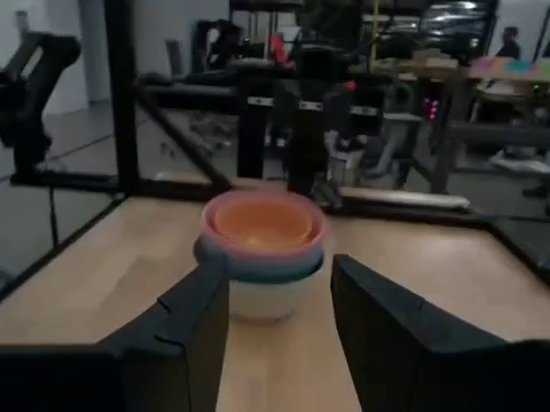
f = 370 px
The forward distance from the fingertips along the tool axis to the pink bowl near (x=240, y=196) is 0.375 m.
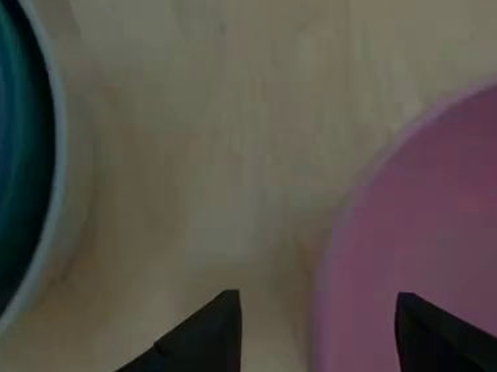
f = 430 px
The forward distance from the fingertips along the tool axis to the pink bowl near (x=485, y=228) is 0.058 m.
